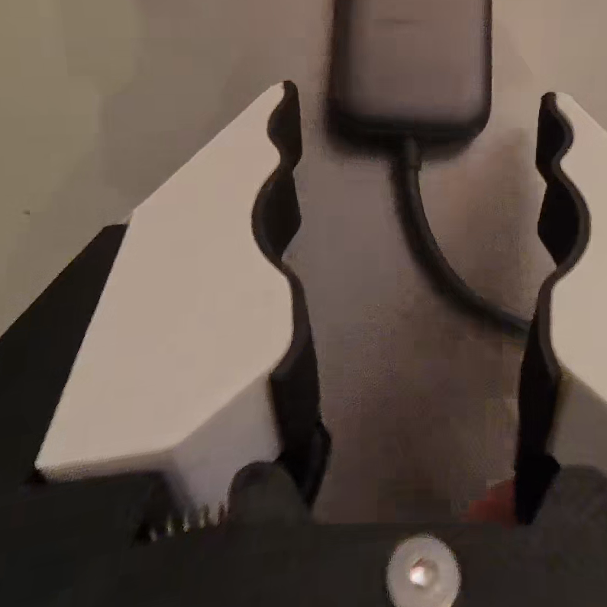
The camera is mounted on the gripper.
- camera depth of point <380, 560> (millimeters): 57
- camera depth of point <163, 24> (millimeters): 153
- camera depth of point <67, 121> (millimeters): 155
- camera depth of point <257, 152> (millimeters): 107
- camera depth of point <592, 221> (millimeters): 86
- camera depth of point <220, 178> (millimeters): 103
